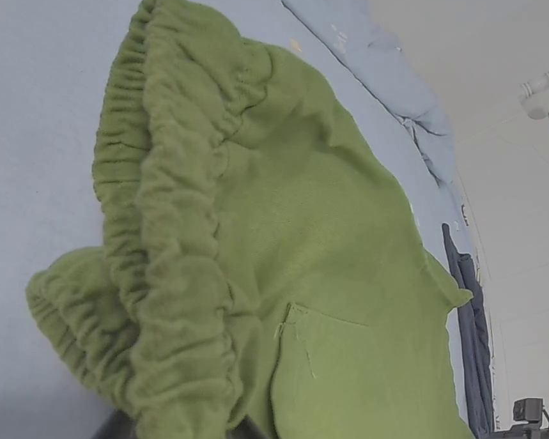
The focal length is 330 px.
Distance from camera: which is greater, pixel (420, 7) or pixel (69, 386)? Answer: pixel (420, 7)
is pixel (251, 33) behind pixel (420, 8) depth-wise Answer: no
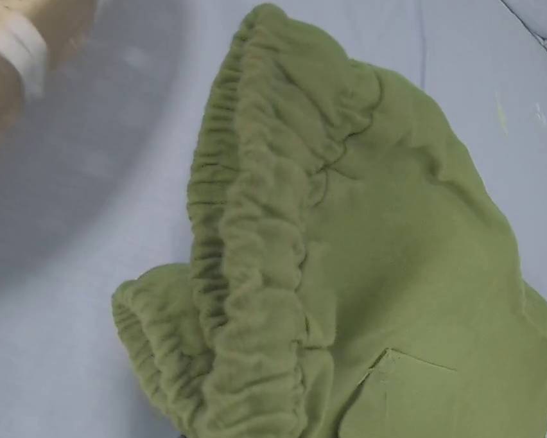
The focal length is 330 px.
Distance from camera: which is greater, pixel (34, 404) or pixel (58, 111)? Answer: pixel (58, 111)
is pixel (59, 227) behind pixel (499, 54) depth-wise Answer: no
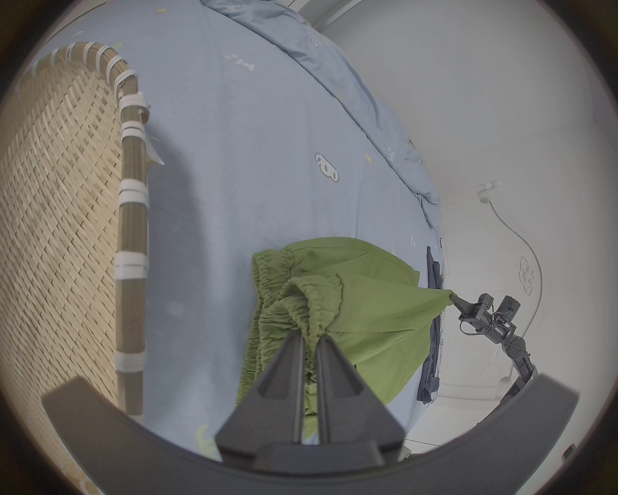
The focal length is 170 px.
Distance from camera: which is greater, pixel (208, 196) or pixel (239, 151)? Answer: pixel (239, 151)
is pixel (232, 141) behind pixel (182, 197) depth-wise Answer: yes
